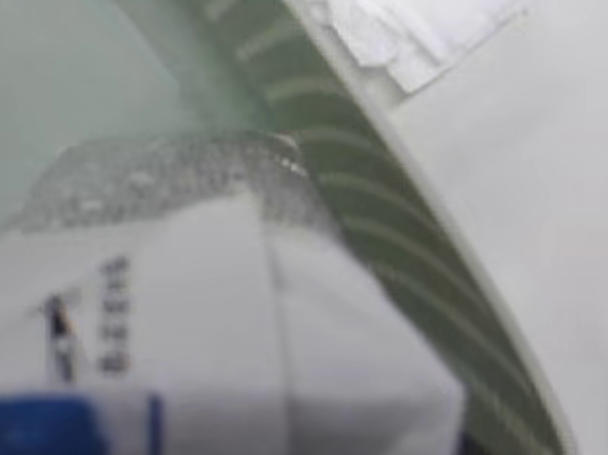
<question>Need the closer of the carton at (x=180, y=420) and the spot at (x=603, y=302) to the camera.
A. the spot at (x=603, y=302)
B. the carton at (x=180, y=420)</question>
<answer>B. the carton at (x=180, y=420)</answer>
<question>Need the closer of the spot at (x=581, y=440) and the spot at (x=14, y=170) to the camera.
A. the spot at (x=14, y=170)
B. the spot at (x=581, y=440)</question>
<answer>A. the spot at (x=14, y=170)</answer>
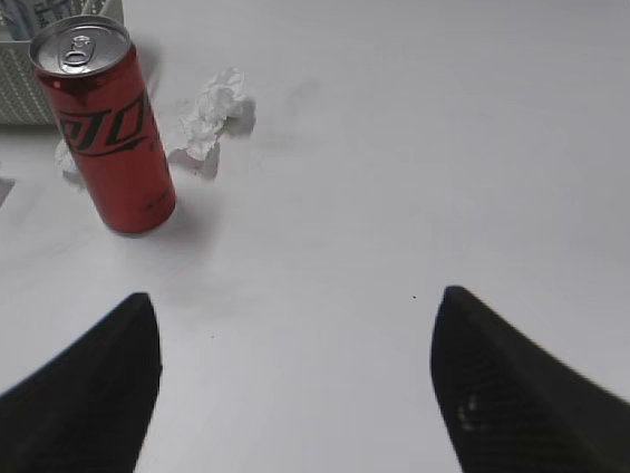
<question>Need the closer of the spot at (x=168, y=40) and the spot at (x=38, y=377) to the camera.
A. the spot at (x=38, y=377)
B. the spot at (x=168, y=40)</question>
<answer>A. the spot at (x=38, y=377)</answer>
<question>Need the closer of the spot at (x=144, y=416) and the spot at (x=477, y=232) to the camera.
A. the spot at (x=144, y=416)
B. the spot at (x=477, y=232)</question>
<answer>A. the spot at (x=144, y=416)</answer>
